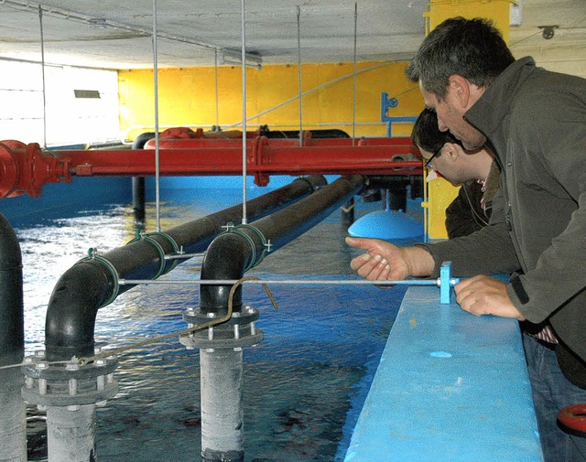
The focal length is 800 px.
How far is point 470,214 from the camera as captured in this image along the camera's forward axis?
303 centimetres

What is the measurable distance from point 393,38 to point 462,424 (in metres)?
8.15

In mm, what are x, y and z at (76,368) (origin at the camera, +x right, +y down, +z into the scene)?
(-551, 350, 2023)

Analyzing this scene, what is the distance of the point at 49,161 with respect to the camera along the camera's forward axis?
477cm

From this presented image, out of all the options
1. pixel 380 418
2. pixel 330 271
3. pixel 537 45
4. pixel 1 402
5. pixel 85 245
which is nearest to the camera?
pixel 380 418

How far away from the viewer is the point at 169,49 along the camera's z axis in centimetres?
982

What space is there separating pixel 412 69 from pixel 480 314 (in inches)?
22.7

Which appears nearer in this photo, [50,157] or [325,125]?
[50,157]

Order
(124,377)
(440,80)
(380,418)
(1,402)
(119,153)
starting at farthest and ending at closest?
(119,153)
(124,377)
(1,402)
(440,80)
(380,418)

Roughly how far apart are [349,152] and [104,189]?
9403 millimetres

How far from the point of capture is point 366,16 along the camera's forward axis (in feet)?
21.5

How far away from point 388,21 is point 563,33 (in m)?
2.64

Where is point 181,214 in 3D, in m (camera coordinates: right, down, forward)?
(-1.55, -0.23, 11.10)

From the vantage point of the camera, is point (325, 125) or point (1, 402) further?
point (325, 125)

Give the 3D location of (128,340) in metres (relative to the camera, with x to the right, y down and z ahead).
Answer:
(-1.00, 0.67, 4.83)

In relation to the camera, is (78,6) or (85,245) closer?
(78,6)

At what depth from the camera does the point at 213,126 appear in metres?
11.2

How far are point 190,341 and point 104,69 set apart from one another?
43.9 feet

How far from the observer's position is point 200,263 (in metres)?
7.41

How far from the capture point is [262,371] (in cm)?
432

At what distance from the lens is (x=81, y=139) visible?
1491 centimetres

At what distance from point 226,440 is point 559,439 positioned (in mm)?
1089

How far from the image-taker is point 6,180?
4508mm
